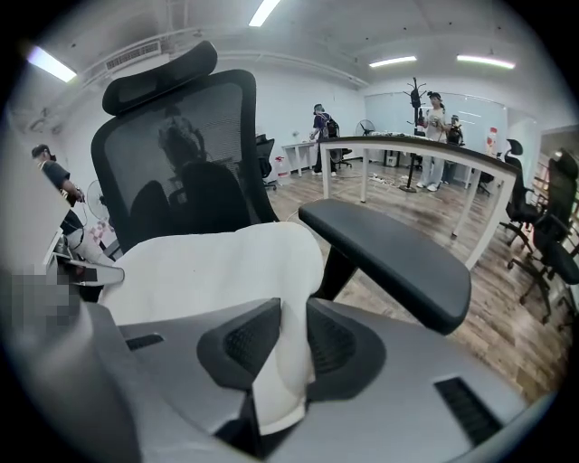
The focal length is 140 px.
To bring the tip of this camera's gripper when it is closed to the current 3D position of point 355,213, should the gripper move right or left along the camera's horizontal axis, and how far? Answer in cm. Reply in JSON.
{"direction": "right", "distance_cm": 9.2}

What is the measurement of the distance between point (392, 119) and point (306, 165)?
10.010 feet

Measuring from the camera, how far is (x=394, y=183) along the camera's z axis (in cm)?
199.8

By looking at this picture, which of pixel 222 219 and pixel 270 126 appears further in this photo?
pixel 270 126

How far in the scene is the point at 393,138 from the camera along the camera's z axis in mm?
513

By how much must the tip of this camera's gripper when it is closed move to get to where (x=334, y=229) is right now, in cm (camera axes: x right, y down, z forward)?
(5.5, -5.7, 4.9)

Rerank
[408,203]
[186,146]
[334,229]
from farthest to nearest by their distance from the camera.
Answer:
[408,203] → [186,146] → [334,229]

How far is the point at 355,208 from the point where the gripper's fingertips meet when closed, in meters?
0.16

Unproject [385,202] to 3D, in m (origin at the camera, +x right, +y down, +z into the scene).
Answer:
(1.158, -0.382, 1.493)

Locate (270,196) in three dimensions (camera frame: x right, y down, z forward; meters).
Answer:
(-0.348, -0.582, 2.152)

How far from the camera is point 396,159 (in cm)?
301.4

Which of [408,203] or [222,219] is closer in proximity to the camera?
[222,219]

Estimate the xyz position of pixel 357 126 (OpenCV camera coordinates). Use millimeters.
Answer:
(2069, -3391, 3462)

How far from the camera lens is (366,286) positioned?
2.341ft

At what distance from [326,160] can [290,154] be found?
250.6 cm

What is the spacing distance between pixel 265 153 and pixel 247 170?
225.7cm

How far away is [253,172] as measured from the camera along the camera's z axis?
31.3 centimetres

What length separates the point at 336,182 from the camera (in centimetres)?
231.7

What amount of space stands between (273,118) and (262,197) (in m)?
3.23

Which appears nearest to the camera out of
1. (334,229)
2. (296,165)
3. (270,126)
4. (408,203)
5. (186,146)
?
(334,229)

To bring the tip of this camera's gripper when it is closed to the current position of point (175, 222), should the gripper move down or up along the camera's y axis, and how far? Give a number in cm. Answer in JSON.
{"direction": "up", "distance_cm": 8.0}

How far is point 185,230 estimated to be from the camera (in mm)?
297

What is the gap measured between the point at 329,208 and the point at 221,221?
26.5 centimetres

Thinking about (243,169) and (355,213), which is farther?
(243,169)

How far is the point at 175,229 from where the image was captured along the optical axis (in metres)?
0.29

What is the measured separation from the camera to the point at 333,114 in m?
3.01

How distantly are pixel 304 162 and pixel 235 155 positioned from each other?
3.53m
